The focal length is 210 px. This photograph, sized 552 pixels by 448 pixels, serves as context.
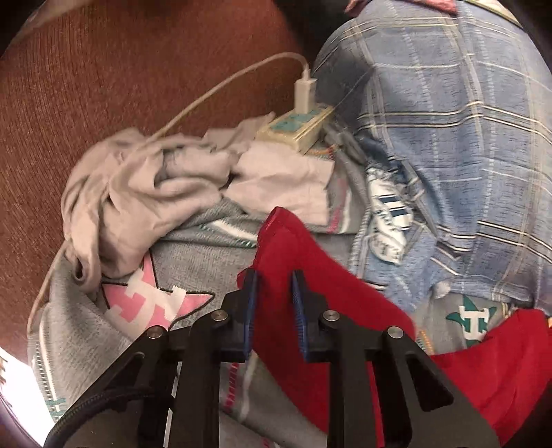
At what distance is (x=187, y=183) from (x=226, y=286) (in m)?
0.093

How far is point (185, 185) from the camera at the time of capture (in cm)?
16.9

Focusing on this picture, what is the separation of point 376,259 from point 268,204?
0.107 meters

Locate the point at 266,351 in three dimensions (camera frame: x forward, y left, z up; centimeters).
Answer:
(11.4, 0.4, -7.7)

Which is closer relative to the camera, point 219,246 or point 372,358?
point 372,358

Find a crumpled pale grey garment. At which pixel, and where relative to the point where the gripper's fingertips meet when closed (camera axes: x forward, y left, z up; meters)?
(138, 185), offset (0.020, 0.113, 0.068)

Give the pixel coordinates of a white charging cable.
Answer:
(198,101)

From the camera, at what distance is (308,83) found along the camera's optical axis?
0.251 meters

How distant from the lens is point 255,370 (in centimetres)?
11.9

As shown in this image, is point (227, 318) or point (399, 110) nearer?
point (227, 318)

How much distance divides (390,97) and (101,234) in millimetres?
333

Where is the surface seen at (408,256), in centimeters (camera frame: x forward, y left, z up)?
(18.6, -14.0, -3.2)

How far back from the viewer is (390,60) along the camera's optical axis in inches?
6.91

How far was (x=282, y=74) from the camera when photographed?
29.6cm

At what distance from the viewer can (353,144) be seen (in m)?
0.260

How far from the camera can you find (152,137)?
0.208 m

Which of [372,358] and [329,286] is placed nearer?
[372,358]

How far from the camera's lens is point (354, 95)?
0.234 m

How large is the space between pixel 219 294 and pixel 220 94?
0.254m
